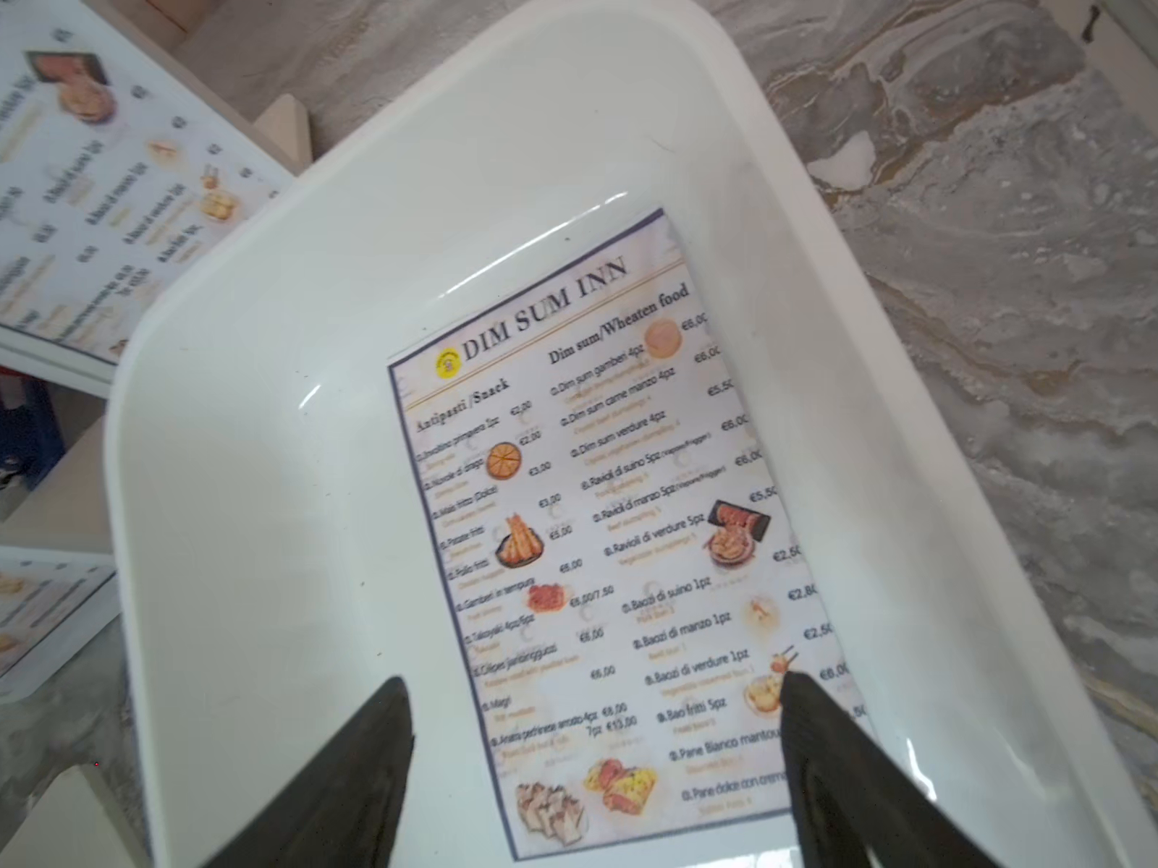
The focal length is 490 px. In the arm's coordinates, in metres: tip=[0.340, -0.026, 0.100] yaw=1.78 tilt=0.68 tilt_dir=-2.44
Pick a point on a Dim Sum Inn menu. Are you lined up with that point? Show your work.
Dim Sum Inn menu: pixel (635, 604)
Spot straight below the gripper: (688, 610)
Offset right in the picture ≈ -0.019 m
Offset up in the picture ≈ 0.000 m
Picture right, in the arm's axes = (cos(yaw), sin(yaw)) = (cos(1.78), sin(1.78)) = (-0.208, 0.978)
Picture up, in the arm's axes = (-sin(yaw), cos(yaw)) = (-0.978, -0.208)
Move = offset right × picture right + offset up × picture up = -0.019 × (-0.208, 0.978) + 0.000 × (-0.978, -0.208) = (0.004, -0.019) m
Goal = tip + move = (0.340, -0.026) + (0.004, -0.019) = (0.344, -0.045) m
Length of the move = √(0.004² + (-0.019)²) = 0.019 m
Lined up (within 0.02 m)? 0.019 < 0.02, so yes
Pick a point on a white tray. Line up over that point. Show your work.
White tray: pixel (596, 113)
Spot straight below the gripper: (688, 610)
Offset right in the picture ≈ -0.017 m
Offset up in the picture ≈ 0.151 m
Picture right, in the arm's axes = (cos(yaw), sin(yaw)) = (cos(1.78), sin(1.78)) = (-0.208, 0.978)
Picture up, in the arm's axes = (-sin(yaw), cos(yaw)) = (-0.978, -0.208)
Move = offset right × picture right + offset up × picture up = -0.017 × (-0.208, 0.978) + 0.151 × (-0.978, -0.208) = (-0.144, -0.048) m
Goal = tip + move = (0.340, -0.026) + (-0.144, -0.048) = (0.196, -0.074) m
Length of the move = √((-0.144)² + (-0.048)²) = 0.152 m
Already lined up (within 0.02 m)? 0.152 ≥ 0.02, so no
